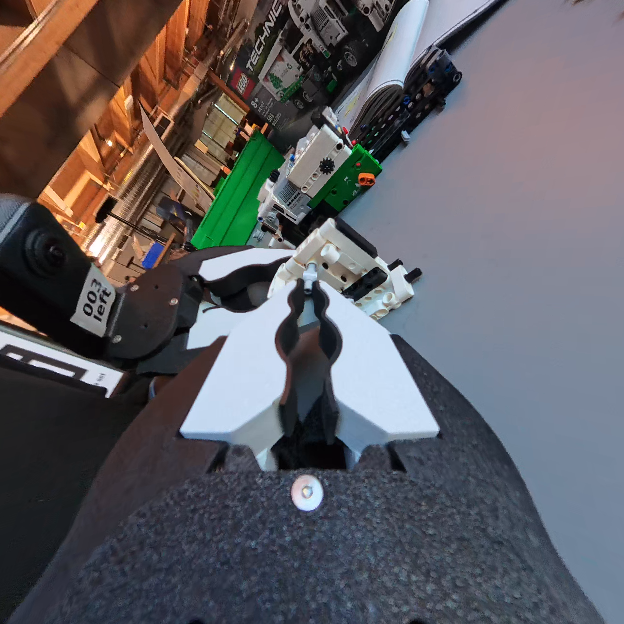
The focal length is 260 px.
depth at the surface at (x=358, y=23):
0.420 m
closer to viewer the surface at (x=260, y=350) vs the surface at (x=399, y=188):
the surface at (x=260, y=350)
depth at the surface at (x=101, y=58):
3.326 m
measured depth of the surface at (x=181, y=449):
0.061 m
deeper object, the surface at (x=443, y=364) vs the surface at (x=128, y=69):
the surface at (x=128, y=69)
